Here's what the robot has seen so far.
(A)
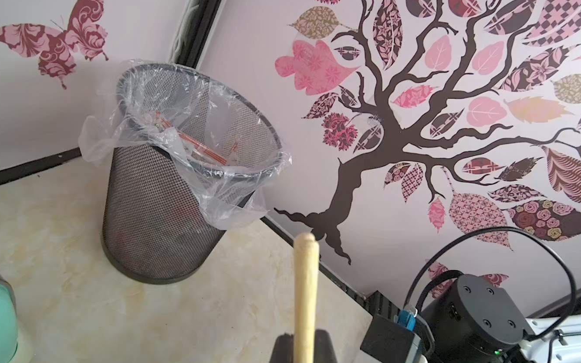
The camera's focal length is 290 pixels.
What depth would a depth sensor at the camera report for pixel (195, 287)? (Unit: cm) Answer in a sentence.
Along the camera's viewing axis, pixel (195, 287) is 53.0 centimeters out.
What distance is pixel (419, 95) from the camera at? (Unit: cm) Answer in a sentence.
Seen from the camera, pixel (419, 95) lies at a depth of 60.5 centimeters.
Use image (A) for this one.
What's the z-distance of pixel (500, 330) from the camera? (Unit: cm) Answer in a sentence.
Pixel (500, 330) is at a depth of 22.3 centimeters.
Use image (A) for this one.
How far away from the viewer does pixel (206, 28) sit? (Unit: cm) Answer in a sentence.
Measured from the camera, pixel (206, 28) is 70.0 centimeters away.
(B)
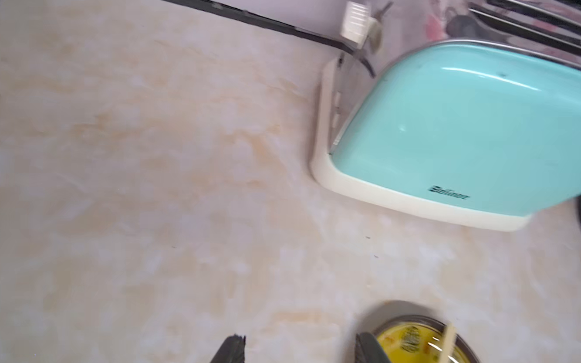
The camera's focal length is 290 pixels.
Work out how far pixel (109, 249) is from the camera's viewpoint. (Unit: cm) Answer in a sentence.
Pixel (109, 249) is at a depth of 26.0 centimeters.
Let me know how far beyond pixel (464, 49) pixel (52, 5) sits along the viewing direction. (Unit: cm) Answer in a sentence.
Relative to pixel (464, 49), pixel (52, 5) is further back by 16.5 centimeters.
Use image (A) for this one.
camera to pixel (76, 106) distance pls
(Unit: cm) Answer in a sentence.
The depth of pixel (76, 106) is 58.0 centimeters.
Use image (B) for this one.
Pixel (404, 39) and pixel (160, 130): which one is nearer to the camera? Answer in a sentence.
Of pixel (160, 130) and pixel (404, 39), the one nearer the lens is pixel (404, 39).
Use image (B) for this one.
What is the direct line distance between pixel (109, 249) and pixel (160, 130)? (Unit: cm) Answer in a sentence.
The distance from pixel (109, 249) to pixel (160, 130) is 12.5 centimeters.
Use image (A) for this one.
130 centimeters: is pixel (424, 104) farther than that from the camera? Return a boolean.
False
